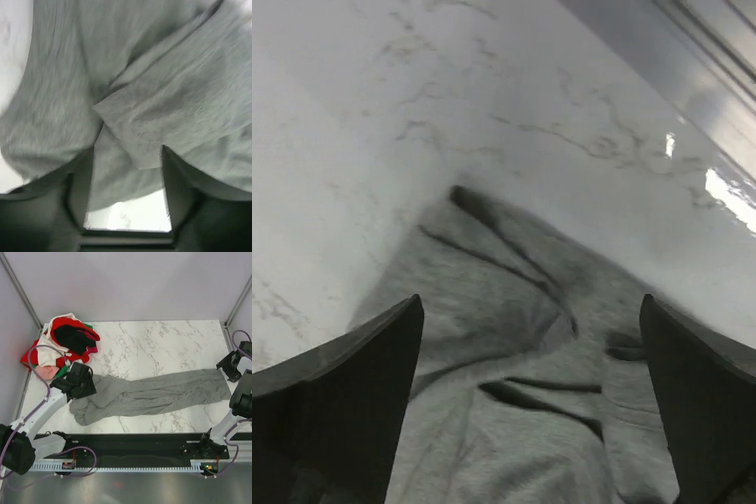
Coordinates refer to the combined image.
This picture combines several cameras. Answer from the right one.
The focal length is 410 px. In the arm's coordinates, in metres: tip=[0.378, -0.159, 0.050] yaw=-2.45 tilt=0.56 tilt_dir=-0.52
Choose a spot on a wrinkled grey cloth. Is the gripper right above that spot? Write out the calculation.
Wrinkled grey cloth: pixel (518, 358)
Spot straight below the gripper: (546, 276)
Error right in the image ~ -0.012 m
Error up in the image ~ -0.039 m
Image right, in the arm's axes = (cos(yaw), sin(yaw)) = (cos(-2.45), sin(-2.45)) = (-0.770, -0.638)
Image up, in the arm's axes = (-sin(yaw), cos(yaw)) = (0.638, -0.770)
Move = error right * image right + error up * image up = -0.012 * (-0.770, -0.638) + (-0.039) * (0.638, -0.770) = (-0.016, 0.038) m
New position = tip + move = (0.378, -0.159) + (-0.016, 0.038) = (0.362, -0.121) m
Length of the move = sqrt((-0.016)**2 + 0.038**2) = 0.041 m
Lined up (within 0.02 m)? 0.041 >= 0.02, so no
